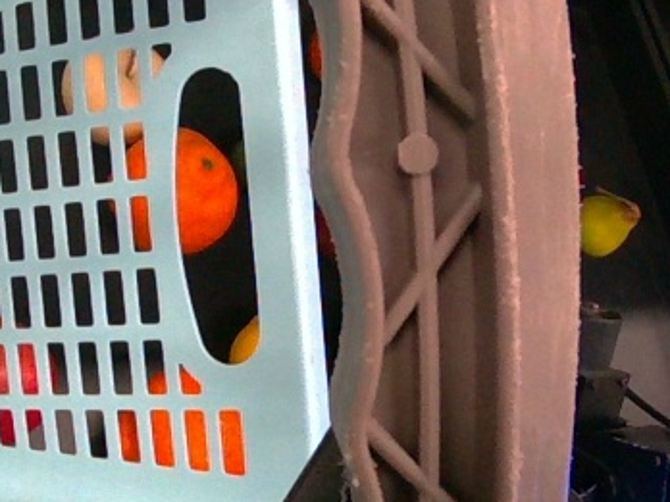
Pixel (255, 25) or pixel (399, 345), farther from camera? Pixel (255, 25).
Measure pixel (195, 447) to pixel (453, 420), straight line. Approx. 223 mm.
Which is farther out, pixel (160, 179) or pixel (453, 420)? Pixel (160, 179).
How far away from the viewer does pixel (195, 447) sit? Approx. 277 mm.
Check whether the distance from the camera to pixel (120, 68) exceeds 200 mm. Yes.
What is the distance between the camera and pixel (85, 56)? Approx. 282 mm.
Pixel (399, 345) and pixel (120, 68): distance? Approx. 236 mm.
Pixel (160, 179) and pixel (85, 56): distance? Approx. 53 mm.
